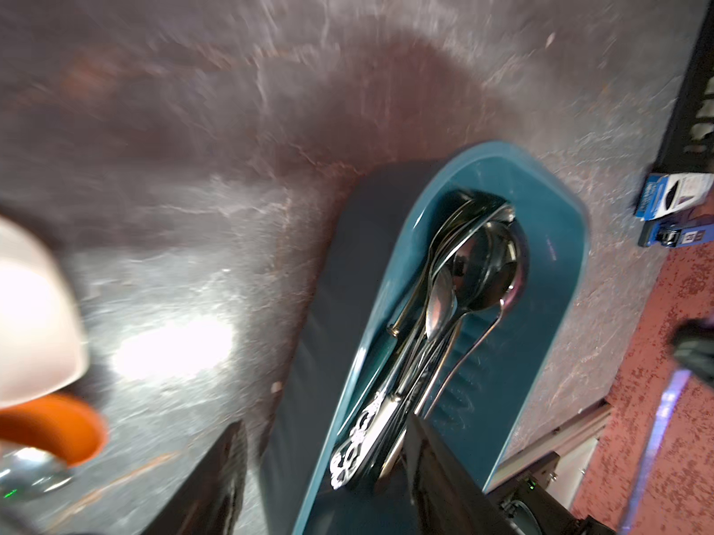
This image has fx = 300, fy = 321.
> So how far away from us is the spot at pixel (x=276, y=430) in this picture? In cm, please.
Its depth is about 16.5 cm.
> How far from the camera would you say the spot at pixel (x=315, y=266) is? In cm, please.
Maybe 16.9 cm.
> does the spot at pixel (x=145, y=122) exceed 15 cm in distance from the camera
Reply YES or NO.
NO
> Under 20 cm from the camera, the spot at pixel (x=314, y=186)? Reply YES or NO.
YES
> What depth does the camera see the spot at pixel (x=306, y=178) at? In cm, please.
It's 15.1 cm away.
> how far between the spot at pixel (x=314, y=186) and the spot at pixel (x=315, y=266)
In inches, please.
Around 1.6 in, point to point.
